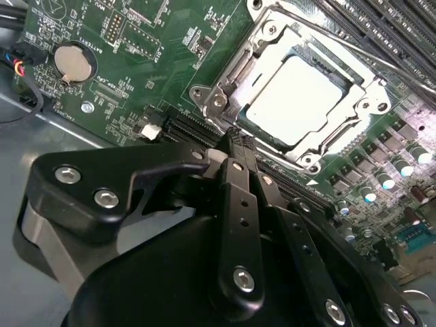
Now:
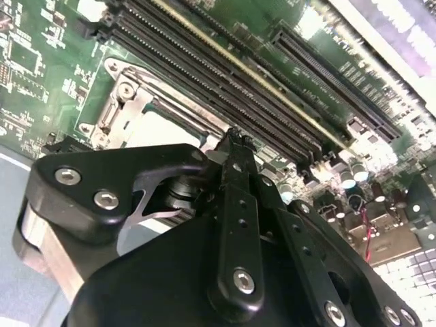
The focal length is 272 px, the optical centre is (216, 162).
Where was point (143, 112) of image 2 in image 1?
[284, 59]
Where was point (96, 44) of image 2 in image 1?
out of view
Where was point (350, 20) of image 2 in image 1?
out of view
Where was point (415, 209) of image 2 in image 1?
out of view
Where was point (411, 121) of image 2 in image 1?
out of view
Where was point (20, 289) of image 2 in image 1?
hidden
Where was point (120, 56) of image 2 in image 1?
out of view
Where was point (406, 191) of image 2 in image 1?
out of view
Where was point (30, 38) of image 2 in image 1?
out of view
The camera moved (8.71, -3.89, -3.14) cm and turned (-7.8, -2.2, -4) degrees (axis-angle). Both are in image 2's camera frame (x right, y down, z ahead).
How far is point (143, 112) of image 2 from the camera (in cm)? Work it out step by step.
Match in image 1: (284, 59)
Lens distortion: small
Without the rotation = (284, 59) rotated by (7.8, 2.2, 4) degrees = (309, 19)
Parallax in x = 309 − 143 = 166 px
Pixels from centre = 309 − 216 = 93 px
Depth = (focal length × move right − pixels from centre × move ahead) ÷ parallax = (272 × 8.71 − 93 × (-3.14)) ÷ 166 = (2369.12 − (-292.02)) ÷ 166 = 2661.14 ÷ 166 = 16.0 cm
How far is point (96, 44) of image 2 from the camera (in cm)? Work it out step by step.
Match in image 1: out of view, so can't triangulate
Depth by eye ≈ 14.3 cm
